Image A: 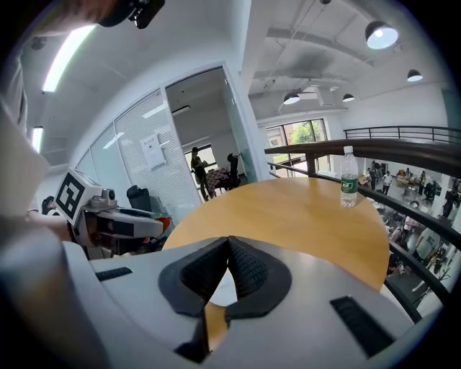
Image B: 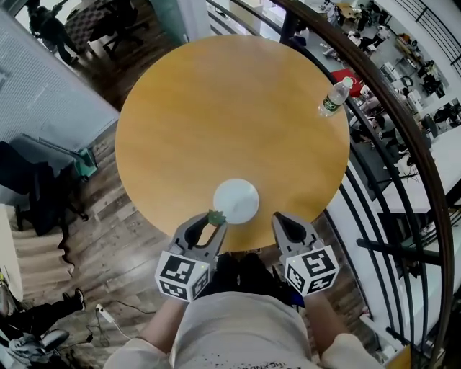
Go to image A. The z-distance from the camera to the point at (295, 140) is 461 centimetres.
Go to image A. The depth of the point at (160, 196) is 153 centimetres.
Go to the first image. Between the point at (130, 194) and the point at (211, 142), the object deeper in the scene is the point at (211, 142).
